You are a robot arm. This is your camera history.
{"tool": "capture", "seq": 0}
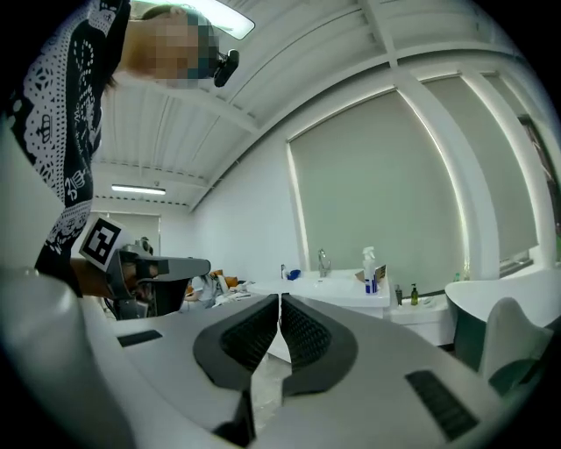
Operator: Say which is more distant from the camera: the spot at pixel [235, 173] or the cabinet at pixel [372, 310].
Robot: The spot at pixel [235, 173]
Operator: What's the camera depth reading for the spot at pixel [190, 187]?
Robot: 2.93 m
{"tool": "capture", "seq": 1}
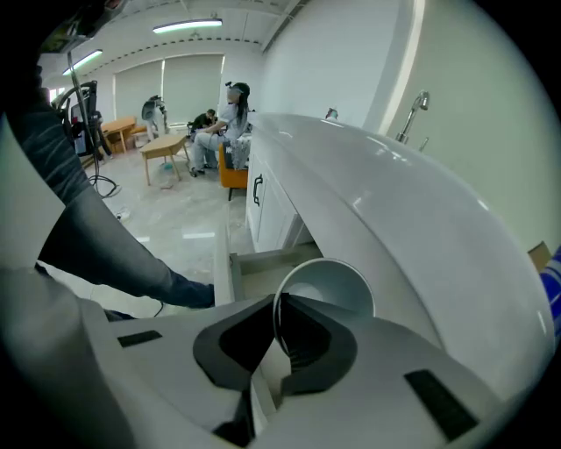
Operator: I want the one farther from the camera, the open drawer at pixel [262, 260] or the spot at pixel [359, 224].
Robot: The open drawer at pixel [262, 260]
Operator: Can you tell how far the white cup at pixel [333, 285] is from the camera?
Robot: 0.12 m
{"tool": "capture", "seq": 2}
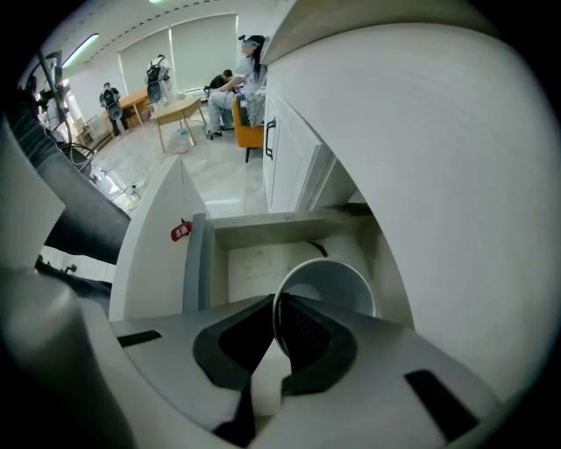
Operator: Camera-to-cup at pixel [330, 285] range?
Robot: 0.12 m
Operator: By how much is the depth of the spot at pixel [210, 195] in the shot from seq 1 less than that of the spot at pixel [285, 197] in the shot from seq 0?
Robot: 0.24 m
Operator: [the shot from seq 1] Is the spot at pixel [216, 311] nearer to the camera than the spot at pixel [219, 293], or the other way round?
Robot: The spot at pixel [216, 311]
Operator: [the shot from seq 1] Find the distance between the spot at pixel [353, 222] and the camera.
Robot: 0.12 m
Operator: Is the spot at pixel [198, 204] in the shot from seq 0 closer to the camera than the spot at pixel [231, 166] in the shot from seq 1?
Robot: No
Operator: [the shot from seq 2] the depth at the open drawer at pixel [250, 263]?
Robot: 0.17 m
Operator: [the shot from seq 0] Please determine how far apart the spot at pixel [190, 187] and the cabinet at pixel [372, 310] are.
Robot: 3.96 m
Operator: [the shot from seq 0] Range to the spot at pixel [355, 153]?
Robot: 1.13 m
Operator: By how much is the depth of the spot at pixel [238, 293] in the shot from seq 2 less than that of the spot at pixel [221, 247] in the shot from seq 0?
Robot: 2.27 m
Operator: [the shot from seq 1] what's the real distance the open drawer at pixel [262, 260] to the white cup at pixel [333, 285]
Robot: 0.16 m
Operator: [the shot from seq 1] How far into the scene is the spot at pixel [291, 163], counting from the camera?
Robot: 0.24 m
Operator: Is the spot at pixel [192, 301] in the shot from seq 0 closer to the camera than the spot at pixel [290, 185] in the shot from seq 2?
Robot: No
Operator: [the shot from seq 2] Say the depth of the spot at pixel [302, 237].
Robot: 0.18 m
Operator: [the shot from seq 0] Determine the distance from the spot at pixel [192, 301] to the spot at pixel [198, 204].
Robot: 3.02 m
